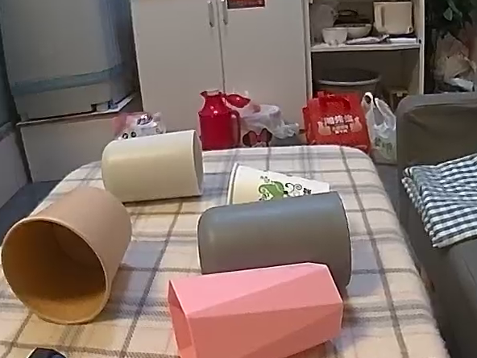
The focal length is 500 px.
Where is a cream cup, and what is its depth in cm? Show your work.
Location: (152, 166)
Opposite edges: (146, 136), (152, 201)
Span in the image = √((152 − 146)² + (201 − 136)²) = 65 px
Actual span ≈ 6.8 cm
Distance = focal length × actual span ÷ span in the image = 500 × 6.8 ÷ 65 = 52.3 cm
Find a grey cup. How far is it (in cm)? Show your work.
Location: (275, 239)
Opposite edges: (199, 259), (351, 240)
Span in the image = √((351 − 199)² + (259 − 240)²) = 153 px
Actual span ≈ 10.6 cm
Distance = focal length × actual span ÷ span in the image = 500 × 10.6 ÷ 153 = 34.6 cm
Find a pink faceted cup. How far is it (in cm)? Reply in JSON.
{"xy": [255, 322], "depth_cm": 27.2}
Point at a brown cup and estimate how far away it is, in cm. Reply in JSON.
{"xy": [66, 252], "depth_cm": 40.7}
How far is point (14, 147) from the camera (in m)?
1.926
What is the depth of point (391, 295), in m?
0.357
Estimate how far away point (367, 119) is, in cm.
189.8
